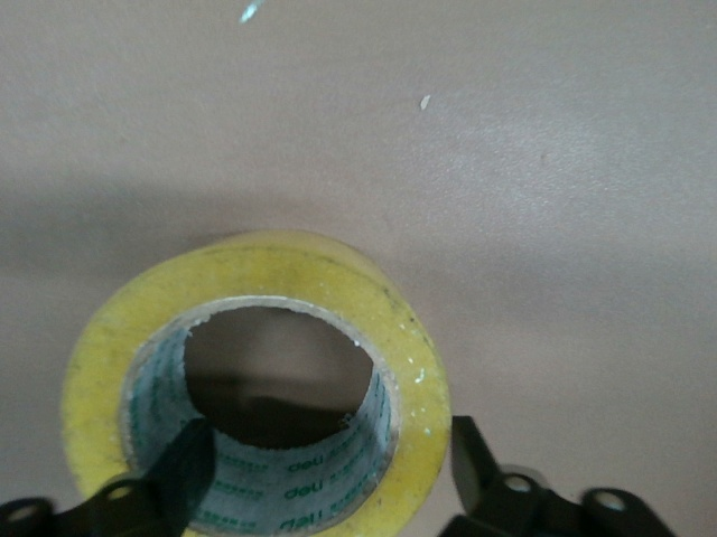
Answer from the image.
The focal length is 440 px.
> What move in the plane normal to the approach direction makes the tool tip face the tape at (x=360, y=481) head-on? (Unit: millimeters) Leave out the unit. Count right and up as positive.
(10, -7)
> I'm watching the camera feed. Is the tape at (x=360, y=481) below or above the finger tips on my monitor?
below
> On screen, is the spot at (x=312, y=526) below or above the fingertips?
below
